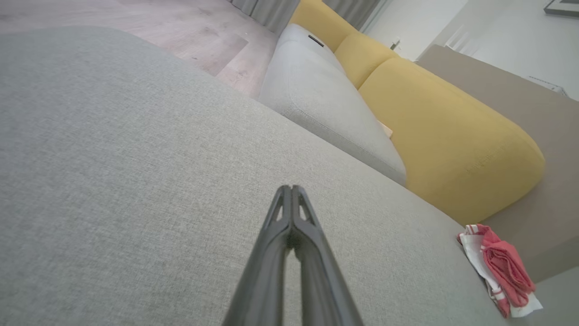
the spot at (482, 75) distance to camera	1.131m.
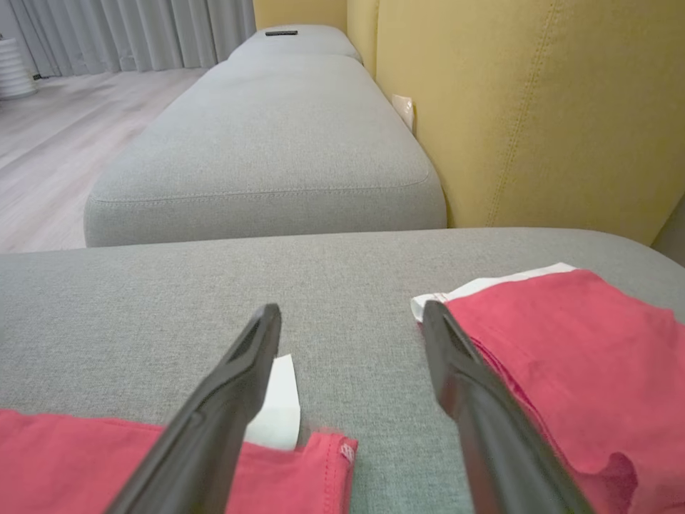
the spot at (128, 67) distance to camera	3.193m.
